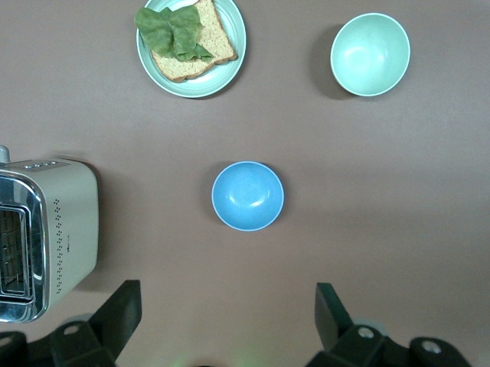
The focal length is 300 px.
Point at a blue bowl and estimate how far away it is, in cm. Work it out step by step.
Pixel: (247, 194)
Endpoints: (211, 196), (283, 196)
Size in pixels = 283 - 211 = 72 px
Actual size: about 14.0 cm
Distance from the camera = focal length * actual size / size in pixels = 300 * 14.0 / 72 = 58.3 cm
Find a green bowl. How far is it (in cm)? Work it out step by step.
Pixel: (370, 56)
Endpoints: (331, 54), (409, 54)
Size in pixels = 409 - 331 = 78 px
Actual size: about 13.3 cm
Distance from the camera = focal length * actual size / size in pixels = 300 * 13.3 / 78 = 51.2 cm
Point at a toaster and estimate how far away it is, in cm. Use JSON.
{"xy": [48, 195], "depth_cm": 45.4}
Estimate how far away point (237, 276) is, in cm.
64.4
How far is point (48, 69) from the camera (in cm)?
56.9
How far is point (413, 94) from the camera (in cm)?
56.6
